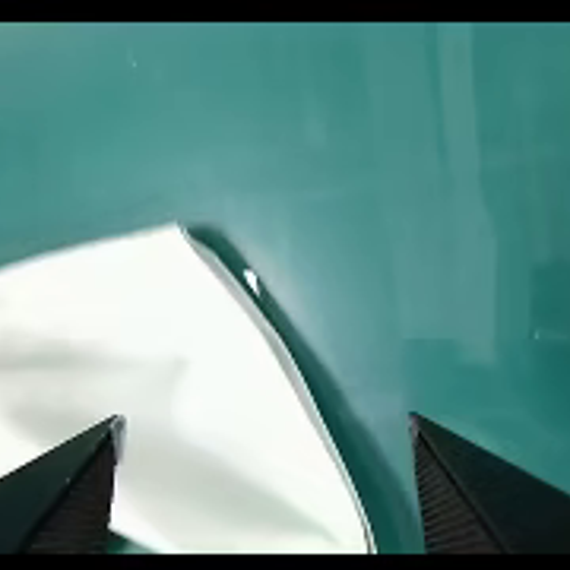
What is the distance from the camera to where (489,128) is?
0.296 meters

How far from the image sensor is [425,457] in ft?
0.498

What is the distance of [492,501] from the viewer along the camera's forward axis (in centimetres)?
12.1

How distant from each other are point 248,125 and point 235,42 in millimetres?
37

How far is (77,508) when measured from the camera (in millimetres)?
134

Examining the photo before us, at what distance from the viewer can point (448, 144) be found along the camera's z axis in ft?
0.987

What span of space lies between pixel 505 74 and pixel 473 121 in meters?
0.020

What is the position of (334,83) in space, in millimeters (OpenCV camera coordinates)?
(20, -84, 314)

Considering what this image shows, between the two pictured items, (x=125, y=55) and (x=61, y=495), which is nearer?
(x=61, y=495)

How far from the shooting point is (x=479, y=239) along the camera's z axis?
11.74 inches

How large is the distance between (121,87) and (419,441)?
0.248 metres

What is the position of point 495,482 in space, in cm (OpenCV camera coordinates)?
(3.6, 3.4, 12.7)

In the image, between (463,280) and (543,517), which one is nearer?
(543,517)

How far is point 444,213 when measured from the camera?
0.302 m

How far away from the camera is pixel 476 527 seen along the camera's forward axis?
12.7cm

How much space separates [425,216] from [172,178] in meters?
0.114

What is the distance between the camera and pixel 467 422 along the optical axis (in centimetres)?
30.0

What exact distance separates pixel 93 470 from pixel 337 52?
22.6cm

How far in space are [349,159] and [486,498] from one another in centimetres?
20.9

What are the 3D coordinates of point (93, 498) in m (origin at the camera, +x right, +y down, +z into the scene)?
(-0.039, 0.043, 0.142)

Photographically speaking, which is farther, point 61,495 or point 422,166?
point 422,166
